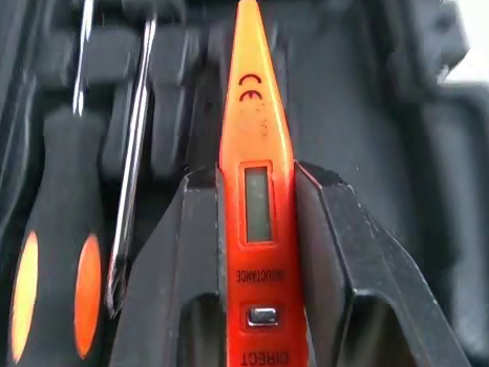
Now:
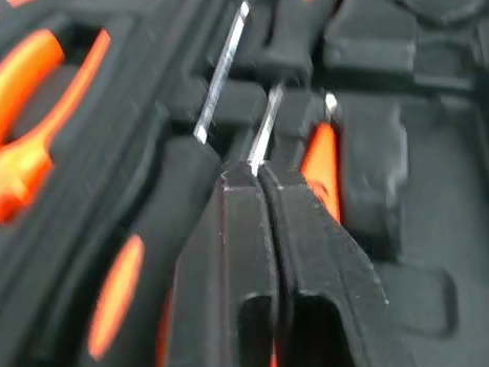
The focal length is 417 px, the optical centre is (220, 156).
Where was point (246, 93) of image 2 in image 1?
[117, 43]
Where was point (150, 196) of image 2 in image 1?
[39, 182]
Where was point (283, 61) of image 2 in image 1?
out of view
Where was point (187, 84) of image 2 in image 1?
[52, 42]
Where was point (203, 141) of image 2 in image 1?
[80, 107]
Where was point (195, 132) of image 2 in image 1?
[71, 99]
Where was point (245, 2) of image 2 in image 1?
out of view
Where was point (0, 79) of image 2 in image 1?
out of view
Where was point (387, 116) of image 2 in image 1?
hidden
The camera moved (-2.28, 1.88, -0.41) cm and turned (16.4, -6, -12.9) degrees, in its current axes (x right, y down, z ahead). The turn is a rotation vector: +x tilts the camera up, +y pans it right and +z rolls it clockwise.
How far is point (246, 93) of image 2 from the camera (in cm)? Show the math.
Same point in image 1: (117, 43)
Lens distortion: small
Without the rotation = (117, 43) rotated by (-16.4, 6, 12.9) degrees = (178, 151)
Disparity in x = 178 − 246 = -68 px
Pixels from centre = 178 − 220 = -42 px
Depth = (focal length × move right − pixels from centre × move ahead) ÷ disparity = (417 × (-2.28) − (-42) × (-0.41)) ÷ (-68) = (-950.76 − 17.22) ÷ (-68) = -967.98 ÷ (-68) = 14.2 cm
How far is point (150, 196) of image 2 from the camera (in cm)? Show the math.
Same point in image 1: (39, 182)
Lens distortion: small
Without the rotation = (39, 182) rotated by (-16.4, 6, 12.9) degrees = (67, 265)
Disparity in x = 67 − 150 = -83 px
Pixels from centre = 67 − 220 = -153 px
Depth = (focal length × move right − pixels from centre × move ahead) ÷ disparity = (417 × (-2.28) − (-153) × (-0.41)) ÷ (-83) = (-950.76 − 62.73) ÷ (-83) = -1013.49 ÷ (-83) = 12.2 cm
